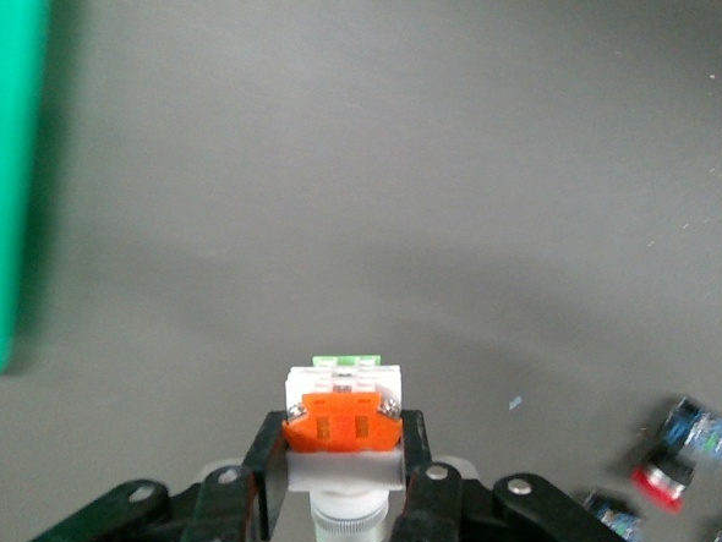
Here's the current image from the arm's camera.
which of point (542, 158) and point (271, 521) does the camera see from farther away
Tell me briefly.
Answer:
Between point (271, 521) and point (542, 158), the one that lies farther from the camera is point (542, 158).
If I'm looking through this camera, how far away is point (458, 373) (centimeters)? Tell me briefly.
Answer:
Point (458, 373) is at a depth of 36.5 cm.
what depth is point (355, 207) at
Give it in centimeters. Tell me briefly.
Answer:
From where the picture was taken, point (355, 207) is about 33.8 cm away.
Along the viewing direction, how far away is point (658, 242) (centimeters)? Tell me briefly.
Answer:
Measured from the camera, point (658, 242) is 32.4 cm away.
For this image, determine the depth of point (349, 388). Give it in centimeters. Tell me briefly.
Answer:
Point (349, 388) lies at roughly 14.8 cm from the camera.
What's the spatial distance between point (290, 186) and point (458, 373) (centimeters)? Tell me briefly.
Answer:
Straight-line distance, point (290, 186) to point (458, 373): 18.9 cm.
